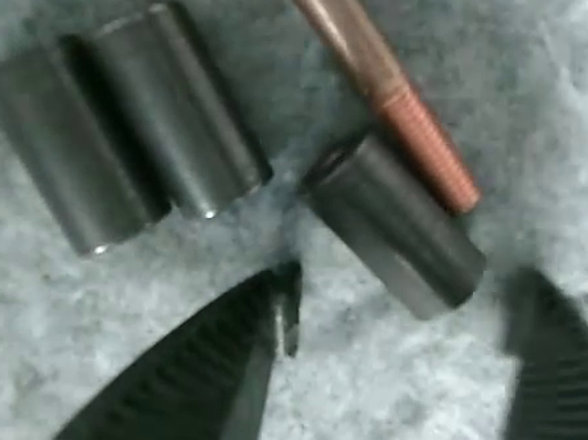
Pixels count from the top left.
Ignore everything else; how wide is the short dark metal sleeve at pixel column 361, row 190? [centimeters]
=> 1.7 cm
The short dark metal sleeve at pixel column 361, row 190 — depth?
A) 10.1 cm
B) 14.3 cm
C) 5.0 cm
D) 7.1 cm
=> A
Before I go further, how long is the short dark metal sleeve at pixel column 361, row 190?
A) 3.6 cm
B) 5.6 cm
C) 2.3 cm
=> A
